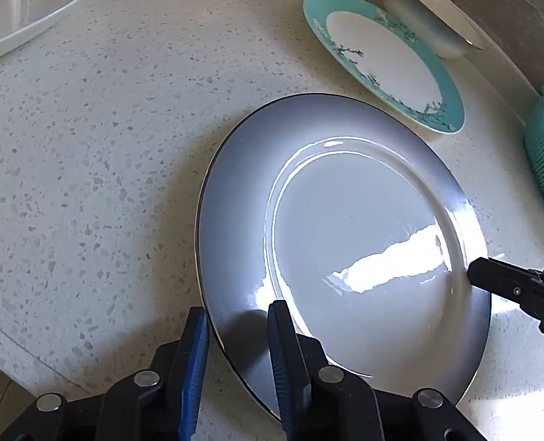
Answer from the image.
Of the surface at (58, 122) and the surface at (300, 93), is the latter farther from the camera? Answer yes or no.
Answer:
yes
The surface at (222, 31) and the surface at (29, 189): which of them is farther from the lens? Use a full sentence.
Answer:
Of the surface at (222, 31) and the surface at (29, 189), the camera is farther from the surface at (222, 31).
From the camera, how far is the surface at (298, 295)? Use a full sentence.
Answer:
Along the camera's viewing axis, the surface at (298, 295) is 5.4 inches out.
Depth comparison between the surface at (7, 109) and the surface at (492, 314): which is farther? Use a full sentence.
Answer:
Between the surface at (7, 109) and the surface at (492, 314), the one lying at greater depth is the surface at (492, 314).
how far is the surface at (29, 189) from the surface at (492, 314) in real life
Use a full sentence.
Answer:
From the surface at (492, 314) to the surface at (29, 189) it is 11.1 inches.
